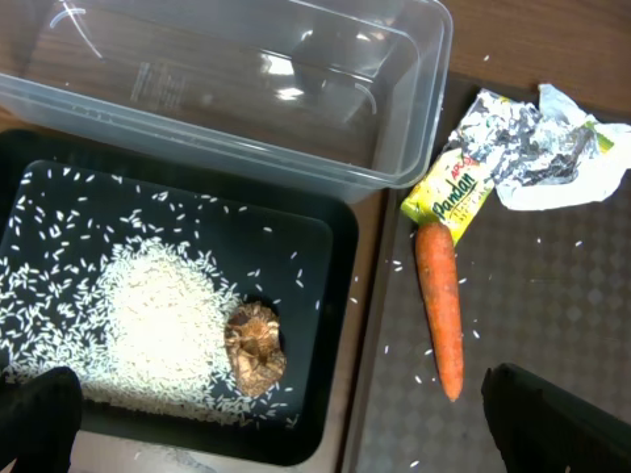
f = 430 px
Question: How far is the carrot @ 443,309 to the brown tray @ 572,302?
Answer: 125 mm.

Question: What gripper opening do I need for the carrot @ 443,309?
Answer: 24 mm.

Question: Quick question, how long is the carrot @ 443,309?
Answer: 134 mm.

